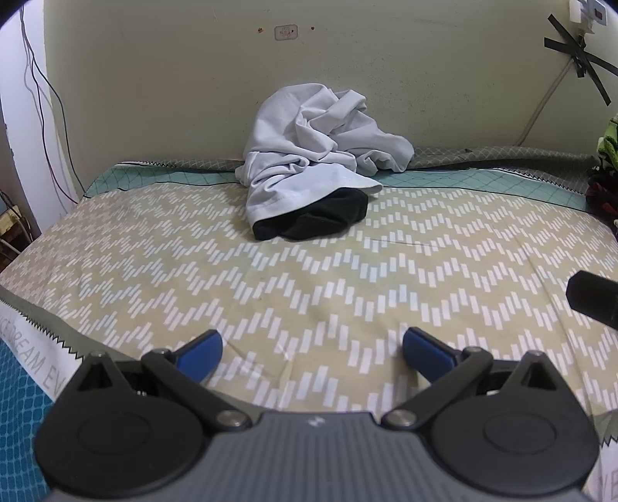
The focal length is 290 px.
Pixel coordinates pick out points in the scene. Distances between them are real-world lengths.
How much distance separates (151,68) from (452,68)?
0.507 m

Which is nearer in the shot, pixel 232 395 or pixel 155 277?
pixel 232 395

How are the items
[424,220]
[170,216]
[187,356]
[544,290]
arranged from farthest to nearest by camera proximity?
[170,216] > [424,220] > [544,290] > [187,356]

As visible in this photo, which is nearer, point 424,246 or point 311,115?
point 424,246

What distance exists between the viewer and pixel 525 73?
0.307 metres

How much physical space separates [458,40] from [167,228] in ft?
1.628

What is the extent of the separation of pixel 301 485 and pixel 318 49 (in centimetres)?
47.6

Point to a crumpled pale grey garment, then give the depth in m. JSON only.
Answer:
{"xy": [309, 151], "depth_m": 0.319}

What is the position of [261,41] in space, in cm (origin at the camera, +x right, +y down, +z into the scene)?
(-8.4, -34.8, 33.8)

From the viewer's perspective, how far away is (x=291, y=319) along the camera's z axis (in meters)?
0.168

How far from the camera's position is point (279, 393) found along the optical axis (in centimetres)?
12.8

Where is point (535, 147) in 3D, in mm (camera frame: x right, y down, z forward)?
(406, -219, 379)

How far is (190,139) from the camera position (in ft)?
1.446

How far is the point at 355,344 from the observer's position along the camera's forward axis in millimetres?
151

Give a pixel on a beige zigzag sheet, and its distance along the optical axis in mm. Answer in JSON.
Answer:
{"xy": [270, 278], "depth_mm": 202}

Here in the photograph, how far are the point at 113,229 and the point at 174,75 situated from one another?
11.37 inches

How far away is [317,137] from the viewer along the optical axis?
0.325 metres

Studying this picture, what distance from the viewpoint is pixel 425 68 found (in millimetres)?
344

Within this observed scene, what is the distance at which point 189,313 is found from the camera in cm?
17.6

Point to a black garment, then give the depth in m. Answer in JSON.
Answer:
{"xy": [321, 220], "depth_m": 0.240}
